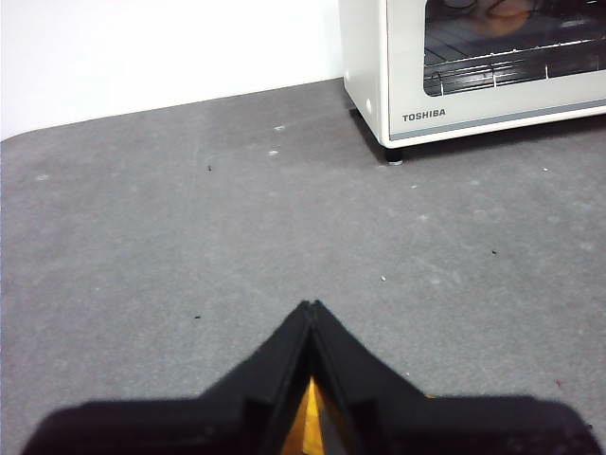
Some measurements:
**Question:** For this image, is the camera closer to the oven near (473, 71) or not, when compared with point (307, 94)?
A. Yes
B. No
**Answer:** A

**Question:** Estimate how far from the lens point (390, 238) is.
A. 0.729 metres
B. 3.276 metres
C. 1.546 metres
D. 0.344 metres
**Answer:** D

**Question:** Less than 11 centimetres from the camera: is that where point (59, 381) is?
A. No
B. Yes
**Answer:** A

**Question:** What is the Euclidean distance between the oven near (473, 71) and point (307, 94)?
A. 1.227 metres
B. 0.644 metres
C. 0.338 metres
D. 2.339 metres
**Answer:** C

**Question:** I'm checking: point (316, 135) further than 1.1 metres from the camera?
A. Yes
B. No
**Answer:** B

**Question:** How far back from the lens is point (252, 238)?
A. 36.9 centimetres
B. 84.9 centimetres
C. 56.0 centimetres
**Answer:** A

